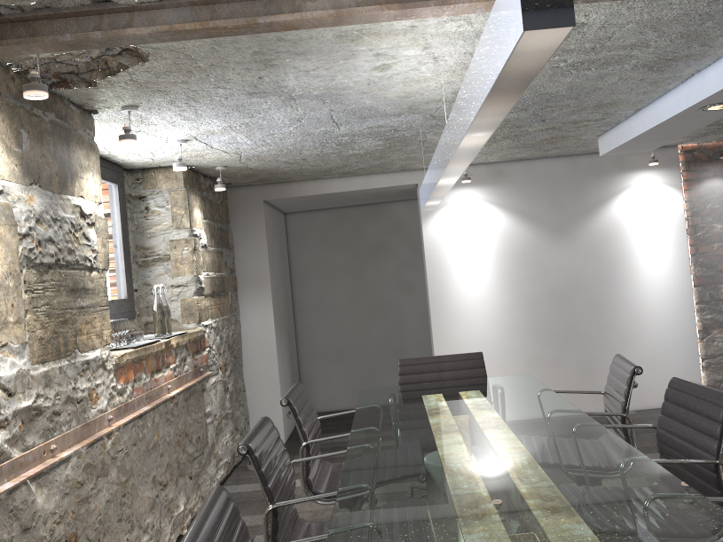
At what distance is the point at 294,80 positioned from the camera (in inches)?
129

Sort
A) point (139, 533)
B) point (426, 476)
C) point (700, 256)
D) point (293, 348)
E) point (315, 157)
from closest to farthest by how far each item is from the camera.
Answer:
point (426, 476) < point (139, 533) < point (315, 157) < point (700, 256) < point (293, 348)

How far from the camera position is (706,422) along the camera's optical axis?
250 centimetres

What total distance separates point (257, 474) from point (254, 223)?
14.0 feet

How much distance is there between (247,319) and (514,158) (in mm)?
2563

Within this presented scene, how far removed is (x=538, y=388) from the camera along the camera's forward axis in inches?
145

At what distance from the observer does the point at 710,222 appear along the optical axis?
5.94 metres

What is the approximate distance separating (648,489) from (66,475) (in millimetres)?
2068

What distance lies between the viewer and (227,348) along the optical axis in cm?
591

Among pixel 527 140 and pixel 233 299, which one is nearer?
pixel 527 140

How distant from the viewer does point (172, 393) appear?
13.8 ft

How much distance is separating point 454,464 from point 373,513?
49 centimetres

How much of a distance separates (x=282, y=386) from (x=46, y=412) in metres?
3.93

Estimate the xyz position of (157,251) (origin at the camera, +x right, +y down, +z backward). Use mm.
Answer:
(-1333, -129, -5193)

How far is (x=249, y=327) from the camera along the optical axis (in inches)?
257

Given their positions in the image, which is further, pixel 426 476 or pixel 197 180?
pixel 197 180

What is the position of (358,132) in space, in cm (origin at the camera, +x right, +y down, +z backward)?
(-2, -81, -459)

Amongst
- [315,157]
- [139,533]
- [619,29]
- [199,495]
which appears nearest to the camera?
[619,29]

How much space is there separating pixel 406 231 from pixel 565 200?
6.17ft

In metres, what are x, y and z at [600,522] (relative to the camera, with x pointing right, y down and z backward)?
(0.54, 0.57, -1.77)

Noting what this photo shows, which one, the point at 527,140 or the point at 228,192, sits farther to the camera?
the point at 228,192

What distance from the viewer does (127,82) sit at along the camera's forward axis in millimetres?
3102

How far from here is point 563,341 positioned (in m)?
6.45
